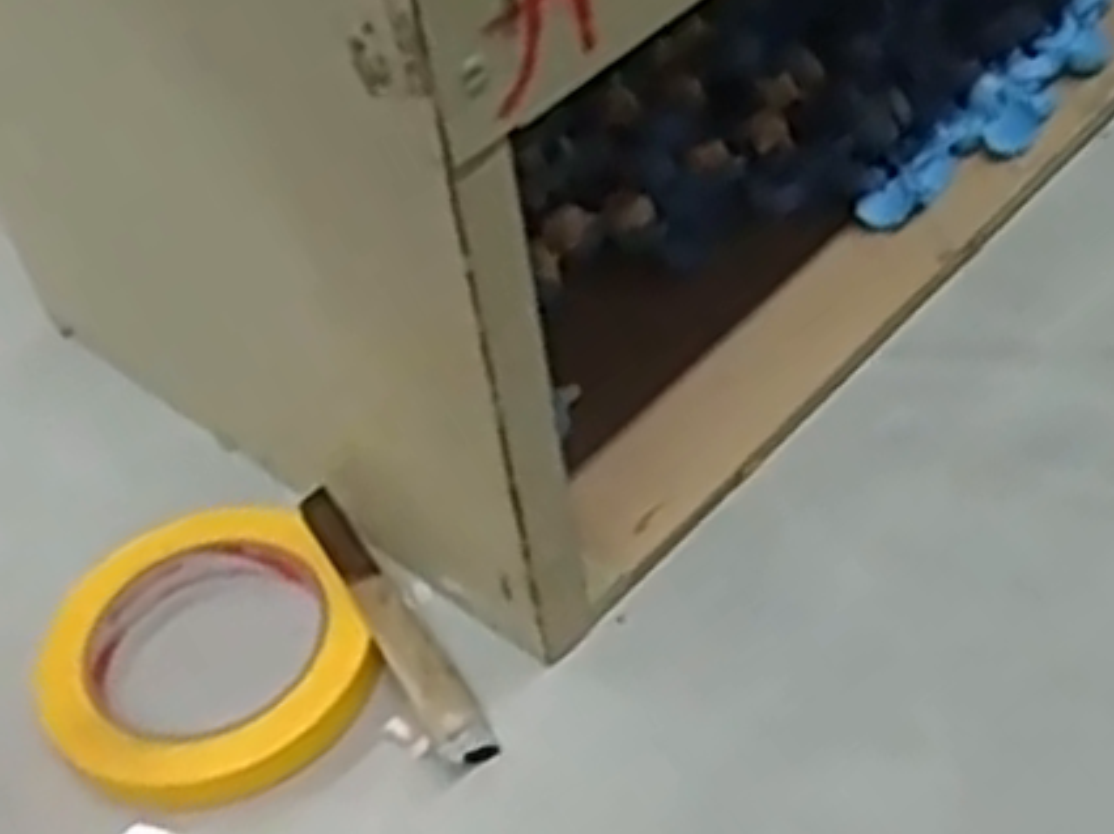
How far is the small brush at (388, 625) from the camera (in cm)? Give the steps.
Opposite edges: (312, 490), (477, 765)
Actual size across the view ~ 10.7 cm
Apparent size = sqrt((477 - 312)**2 + (765 - 490)**2) = 321 px
Focal length ~ 1670 px
Distance = focal length * actual size / apparent size = 1670 * 10.7 / 321 = 55.7 cm
